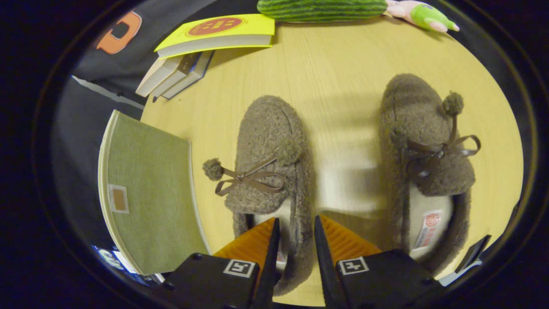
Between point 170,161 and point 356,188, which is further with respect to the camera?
point 170,161

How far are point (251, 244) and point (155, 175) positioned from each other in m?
0.20

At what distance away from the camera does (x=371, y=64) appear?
0.19m

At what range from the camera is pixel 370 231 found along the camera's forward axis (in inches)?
5.64

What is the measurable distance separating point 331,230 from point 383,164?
0.11 meters

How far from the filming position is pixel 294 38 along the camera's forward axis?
10.83 inches

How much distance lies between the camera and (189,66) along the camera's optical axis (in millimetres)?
322

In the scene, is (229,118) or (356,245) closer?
(356,245)

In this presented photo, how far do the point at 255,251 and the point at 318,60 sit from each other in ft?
0.99

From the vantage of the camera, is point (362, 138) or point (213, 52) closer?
point (362, 138)

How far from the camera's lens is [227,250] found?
0.09 m

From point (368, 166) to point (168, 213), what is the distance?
283mm

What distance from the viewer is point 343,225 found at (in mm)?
158

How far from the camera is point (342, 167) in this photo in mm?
177

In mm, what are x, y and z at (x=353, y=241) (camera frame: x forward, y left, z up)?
(87, -51, -68)

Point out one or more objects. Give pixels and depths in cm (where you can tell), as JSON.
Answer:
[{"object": "light wooden table", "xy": [339, 69], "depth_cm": 21.2}, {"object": "yellow-covered book", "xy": [219, 32]}, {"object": "flat green fabric storage box", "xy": [148, 190]}, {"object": "pink-and-green soft toy", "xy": [423, 15]}, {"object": "striped green cucumber plush", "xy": [321, 1]}]

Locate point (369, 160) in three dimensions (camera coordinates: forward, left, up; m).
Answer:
(0.166, -0.107, -0.008)

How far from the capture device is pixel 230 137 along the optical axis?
257mm
